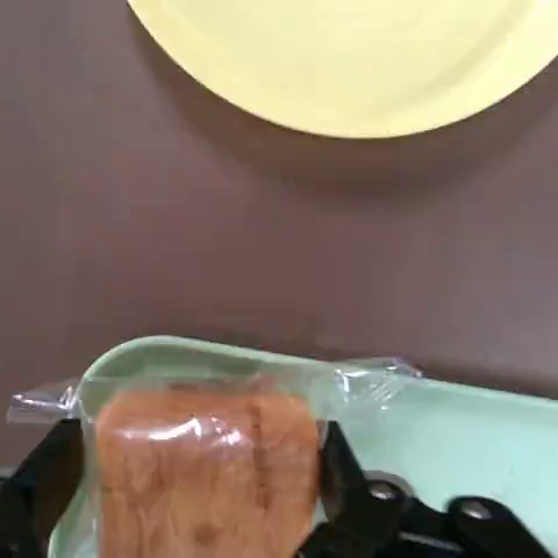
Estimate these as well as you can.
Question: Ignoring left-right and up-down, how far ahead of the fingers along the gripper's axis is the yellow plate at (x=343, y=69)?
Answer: 0.025 m

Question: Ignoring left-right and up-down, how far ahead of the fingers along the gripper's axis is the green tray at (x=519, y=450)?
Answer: 0.027 m

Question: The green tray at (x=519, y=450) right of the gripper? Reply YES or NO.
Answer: YES

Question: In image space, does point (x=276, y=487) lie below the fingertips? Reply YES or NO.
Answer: YES

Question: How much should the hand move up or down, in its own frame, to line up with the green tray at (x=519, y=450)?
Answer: 0.020 m down

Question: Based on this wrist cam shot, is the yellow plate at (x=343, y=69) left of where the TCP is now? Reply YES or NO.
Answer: NO

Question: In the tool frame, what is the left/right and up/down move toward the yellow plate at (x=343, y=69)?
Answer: 0.051 m to the right, 0.128 m up

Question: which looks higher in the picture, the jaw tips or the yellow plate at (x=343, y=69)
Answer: the yellow plate at (x=343, y=69)

